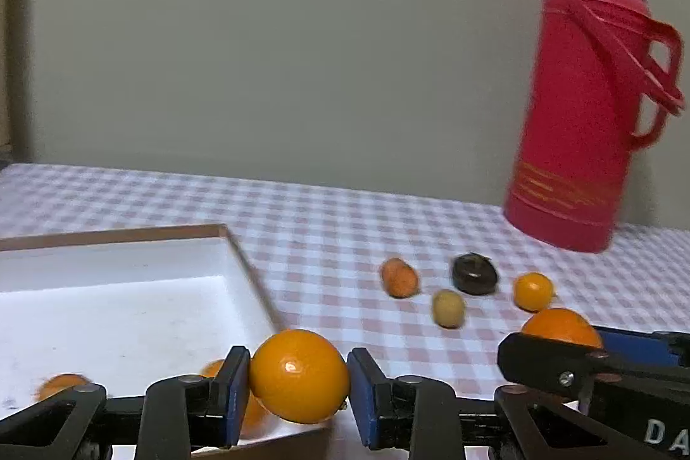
**After turning the image 90 degrees counterclockwise, is the small orange near 533,288 below or above the orange fruit near 298,377?**
above

**With only the camera's flash lighting them and equally reflective surfaces, which should I tell someone will look brighter, the small orange near 533,288 or the orange fruit near 298,377?**
the orange fruit

**If the box drawn around the orange fruit near 298,377 is expanded until it covers the small orange near 533,288 too, which vertical edge of the box stays where it was, the left or right one?**
left

**After exchanging the positions of the orange fruit near 298,377 and the small orange near 533,288, would the camera see the small orange near 533,288 as the more distant of the two?**
no

